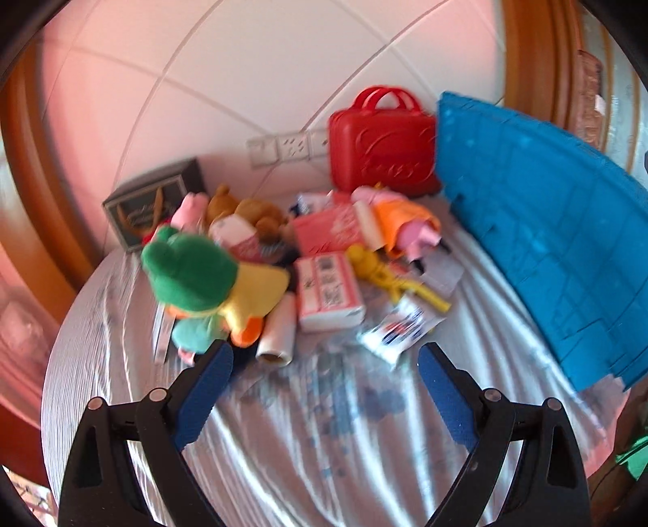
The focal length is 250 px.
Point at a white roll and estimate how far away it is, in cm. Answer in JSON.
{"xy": [278, 333], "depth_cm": 30.9}
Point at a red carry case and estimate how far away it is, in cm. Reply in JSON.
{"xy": [381, 142], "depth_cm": 47.2}
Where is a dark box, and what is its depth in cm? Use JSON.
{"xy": [156, 207], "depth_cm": 46.8}
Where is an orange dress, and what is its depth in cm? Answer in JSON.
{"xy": [403, 219], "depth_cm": 37.7}
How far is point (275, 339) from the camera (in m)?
0.302
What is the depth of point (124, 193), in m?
0.440
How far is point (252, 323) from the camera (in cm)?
29.2
